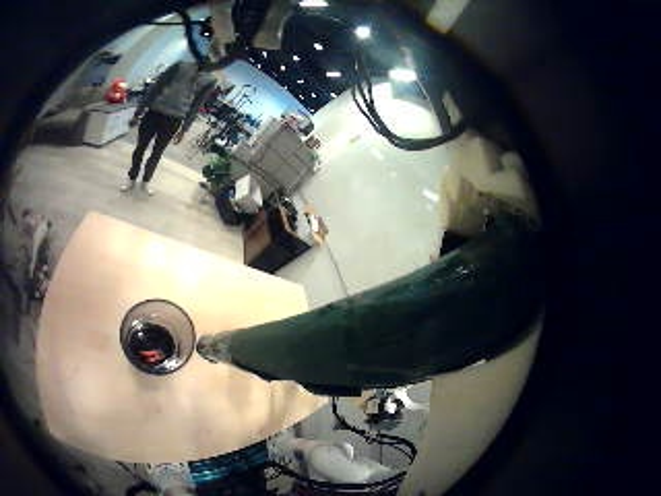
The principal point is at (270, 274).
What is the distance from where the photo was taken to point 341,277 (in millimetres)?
1342

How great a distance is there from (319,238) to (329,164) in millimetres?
1307

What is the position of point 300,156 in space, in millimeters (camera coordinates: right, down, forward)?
(426, -1629, 1761)

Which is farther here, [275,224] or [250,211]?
[250,211]

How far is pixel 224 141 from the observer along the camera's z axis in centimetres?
257.8

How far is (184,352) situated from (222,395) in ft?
0.961

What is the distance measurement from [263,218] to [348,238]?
1.036m

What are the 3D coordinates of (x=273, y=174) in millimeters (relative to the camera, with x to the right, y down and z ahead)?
(63, -1446, 1979)

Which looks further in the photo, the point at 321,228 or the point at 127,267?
the point at 321,228

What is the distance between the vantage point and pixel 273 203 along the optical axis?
1.880 metres

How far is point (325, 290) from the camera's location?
1429mm

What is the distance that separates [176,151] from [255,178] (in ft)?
5.306

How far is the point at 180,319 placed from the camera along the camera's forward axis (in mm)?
249

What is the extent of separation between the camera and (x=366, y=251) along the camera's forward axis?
122.5cm

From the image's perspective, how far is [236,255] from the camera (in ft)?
6.190

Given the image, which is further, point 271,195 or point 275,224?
point 271,195

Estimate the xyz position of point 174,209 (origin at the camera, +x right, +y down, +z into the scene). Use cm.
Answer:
(-106.5, -73.7, 149.1)

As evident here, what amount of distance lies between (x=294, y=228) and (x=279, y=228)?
15.6 cm

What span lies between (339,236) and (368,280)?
0.550m

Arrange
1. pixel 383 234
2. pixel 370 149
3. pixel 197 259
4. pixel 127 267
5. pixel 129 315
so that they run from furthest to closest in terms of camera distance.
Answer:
1. pixel 370 149
2. pixel 383 234
3. pixel 197 259
4. pixel 127 267
5. pixel 129 315

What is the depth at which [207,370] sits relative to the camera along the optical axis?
0.413 m

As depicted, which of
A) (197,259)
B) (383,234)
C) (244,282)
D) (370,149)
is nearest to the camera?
(197,259)

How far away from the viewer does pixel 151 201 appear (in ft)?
4.254
